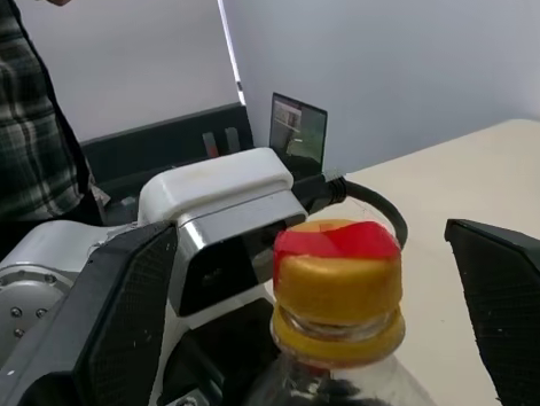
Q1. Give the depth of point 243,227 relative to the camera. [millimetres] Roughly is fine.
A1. about 122 millimeters

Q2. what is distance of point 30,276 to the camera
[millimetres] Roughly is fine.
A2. about 209 millimeters

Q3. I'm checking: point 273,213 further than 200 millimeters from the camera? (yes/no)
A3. no

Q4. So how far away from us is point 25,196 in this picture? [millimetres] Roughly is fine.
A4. about 721 millimeters

